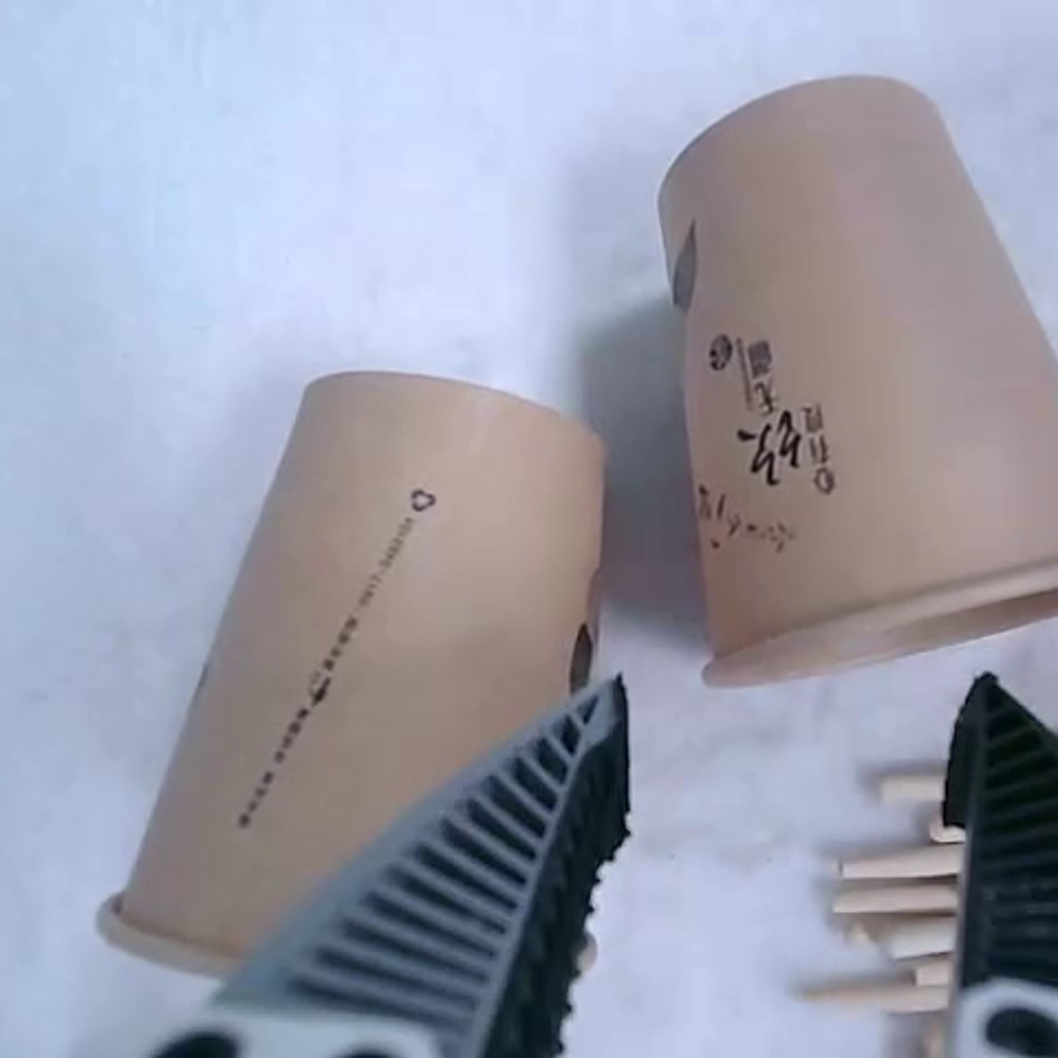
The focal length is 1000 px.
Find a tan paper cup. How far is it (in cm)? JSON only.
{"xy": [907, 483], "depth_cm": 13.1}
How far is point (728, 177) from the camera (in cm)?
15.4
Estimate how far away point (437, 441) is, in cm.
14.7
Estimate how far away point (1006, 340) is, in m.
0.14
